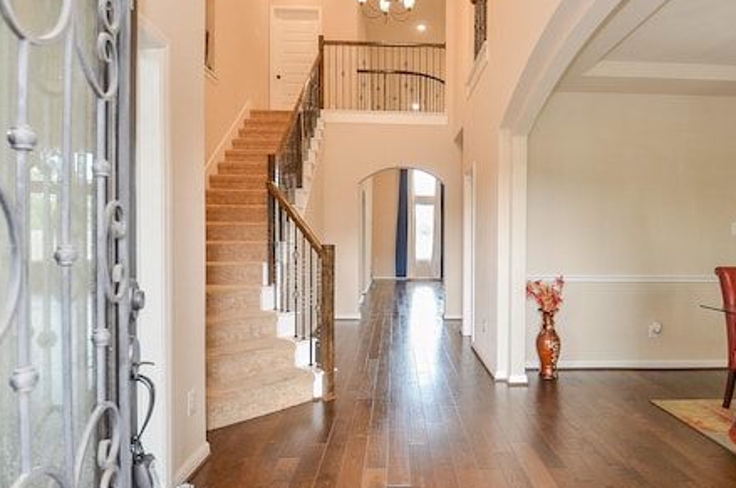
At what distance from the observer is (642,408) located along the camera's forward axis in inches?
143

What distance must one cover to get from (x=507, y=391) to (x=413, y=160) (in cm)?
455

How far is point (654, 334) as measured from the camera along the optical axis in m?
4.79

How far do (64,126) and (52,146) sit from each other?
0.20 ft

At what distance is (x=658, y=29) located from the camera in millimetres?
3649

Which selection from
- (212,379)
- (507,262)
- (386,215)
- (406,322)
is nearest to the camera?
(212,379)

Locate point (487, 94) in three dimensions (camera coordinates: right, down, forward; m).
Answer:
(1.16, -1.43, 4.94)

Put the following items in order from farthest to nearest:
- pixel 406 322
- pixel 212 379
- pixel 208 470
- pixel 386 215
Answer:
pixel 386 215 → pixel 406 322 → pixel 212 379 → pixel 208 470

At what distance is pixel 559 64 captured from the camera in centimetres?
301

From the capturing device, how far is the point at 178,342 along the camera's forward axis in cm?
271

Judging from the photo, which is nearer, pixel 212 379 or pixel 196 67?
pixel 196 67

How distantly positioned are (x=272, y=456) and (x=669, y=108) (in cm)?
467

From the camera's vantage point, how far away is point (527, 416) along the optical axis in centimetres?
350

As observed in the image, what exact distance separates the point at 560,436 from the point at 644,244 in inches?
101

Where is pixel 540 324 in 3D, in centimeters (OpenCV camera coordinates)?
(166, 77, 479)

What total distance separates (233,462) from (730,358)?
11.2 ft

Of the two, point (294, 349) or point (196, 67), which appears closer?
point (196, 67)

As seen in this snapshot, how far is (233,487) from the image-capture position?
102 inches

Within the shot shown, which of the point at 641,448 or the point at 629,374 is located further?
the point at 629,374

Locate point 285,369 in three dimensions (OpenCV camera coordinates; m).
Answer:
(-0.60, 0.95, 3.97)

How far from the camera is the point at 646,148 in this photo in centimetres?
484

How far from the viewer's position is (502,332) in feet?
14.3

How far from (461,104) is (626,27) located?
3731 mm
